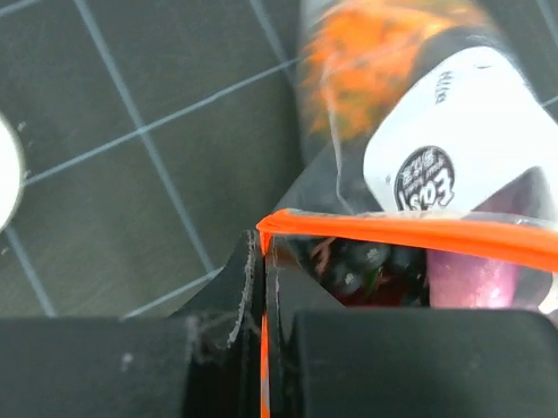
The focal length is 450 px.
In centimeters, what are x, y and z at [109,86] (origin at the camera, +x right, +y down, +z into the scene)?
(-11.3, -8.2, 29.2)

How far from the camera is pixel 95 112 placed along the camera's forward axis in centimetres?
29.1

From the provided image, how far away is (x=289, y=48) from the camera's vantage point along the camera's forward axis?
0.31 metres

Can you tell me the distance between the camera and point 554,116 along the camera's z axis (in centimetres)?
34.1

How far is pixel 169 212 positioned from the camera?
29.9 centimetres

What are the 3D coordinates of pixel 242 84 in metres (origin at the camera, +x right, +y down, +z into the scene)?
(-0.026, -0.086, 0.305)

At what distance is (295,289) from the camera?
0.310 ft

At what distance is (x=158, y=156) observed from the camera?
0.30 metres

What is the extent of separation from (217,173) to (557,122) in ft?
0.87

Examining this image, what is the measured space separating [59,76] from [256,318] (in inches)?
10.67

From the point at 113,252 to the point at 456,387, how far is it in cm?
29.0

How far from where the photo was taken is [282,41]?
30.8cm

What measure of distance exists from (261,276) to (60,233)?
9.08 inches

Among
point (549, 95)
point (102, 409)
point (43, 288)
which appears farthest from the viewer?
point (549, 95)

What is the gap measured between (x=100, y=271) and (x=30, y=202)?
2.51 inches

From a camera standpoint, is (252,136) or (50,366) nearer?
(50,366)

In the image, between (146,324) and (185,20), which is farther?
(185,20)

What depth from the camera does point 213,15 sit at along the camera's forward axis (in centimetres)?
30.1

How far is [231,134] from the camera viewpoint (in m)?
0.30

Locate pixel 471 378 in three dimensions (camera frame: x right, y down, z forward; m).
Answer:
(0.014, 0.012, 0.032)

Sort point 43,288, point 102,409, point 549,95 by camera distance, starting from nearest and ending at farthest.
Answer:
point 102,409
point 43,288
point 549,95

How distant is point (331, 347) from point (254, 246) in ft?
0.31
